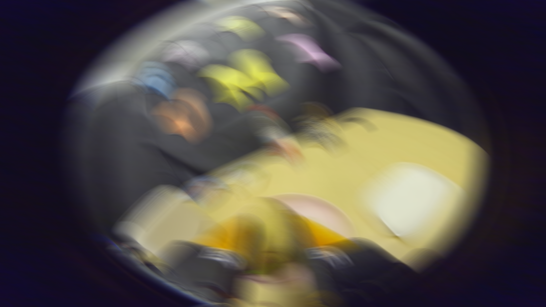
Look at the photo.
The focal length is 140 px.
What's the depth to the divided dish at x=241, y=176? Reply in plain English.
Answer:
From where the picture was taken, the divided dish at x=241, y=176 is about 0.548 m away.
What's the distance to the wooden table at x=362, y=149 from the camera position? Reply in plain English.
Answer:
The camera is separated from the wooden table at x=362, y=149 by 0.343 m.
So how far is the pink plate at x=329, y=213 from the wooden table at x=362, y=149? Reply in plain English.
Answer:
The 3D distance between the pink plate at x=329, y=213 and the wooden table at x=362, y=149 comes to 0.259 m.
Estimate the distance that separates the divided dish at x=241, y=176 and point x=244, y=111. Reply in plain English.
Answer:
The estimated distance from point x=244, y=111 to the divided dish at x=241, y=176 is 0.466 m.
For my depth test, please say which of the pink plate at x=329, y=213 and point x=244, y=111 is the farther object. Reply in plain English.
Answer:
For the pink plate at x=329, y=213 versus point x=244, y=111, the deeper object is point x=244, y=111.
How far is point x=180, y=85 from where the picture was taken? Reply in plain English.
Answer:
The range from the camera to point x=180, y=85 is 0.666 m.
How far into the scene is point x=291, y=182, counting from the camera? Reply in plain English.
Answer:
From the lens, point x=291, y=182 is about 0.381 m away.
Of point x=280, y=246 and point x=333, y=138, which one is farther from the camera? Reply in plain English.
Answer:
Of point x=333, y=138 and point x=280, y=246, the one with the larger depth is point x=333, y=138.
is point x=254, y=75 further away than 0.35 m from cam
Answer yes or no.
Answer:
Yes
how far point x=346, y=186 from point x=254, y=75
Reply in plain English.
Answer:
The distance from point x=346, y=186 to point x=254, y=75 is 0.807 m.
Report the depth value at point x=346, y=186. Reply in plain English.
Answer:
Point x=346, y=186 has a depth from the camera of 0.260 m.
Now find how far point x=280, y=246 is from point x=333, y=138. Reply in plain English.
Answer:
Taking depth into account, point x=333, y=138 and point x=280, y=246 are 0.428 m apart.
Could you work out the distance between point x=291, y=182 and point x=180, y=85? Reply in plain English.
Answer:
Taking depth into account, point x=291, y=182 and point x=180, y=85 are 1.034 m apart.
